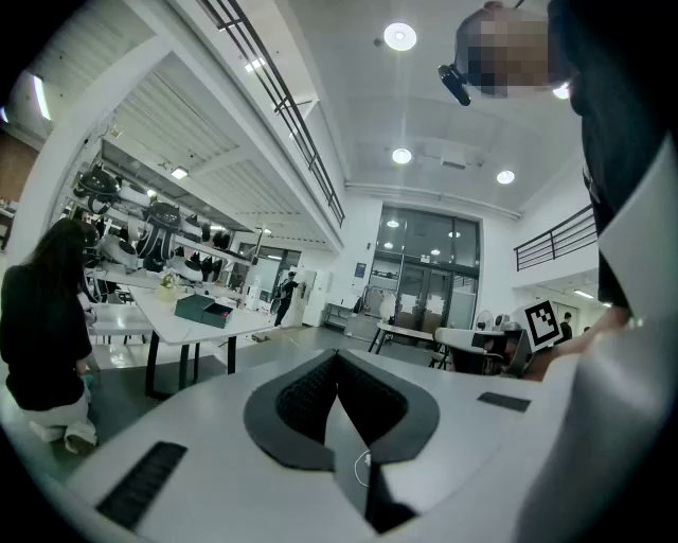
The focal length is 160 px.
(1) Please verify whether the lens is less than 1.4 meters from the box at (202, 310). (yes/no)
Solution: Yes.
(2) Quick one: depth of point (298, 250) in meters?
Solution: 5.43
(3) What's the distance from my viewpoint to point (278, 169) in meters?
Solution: 1.78
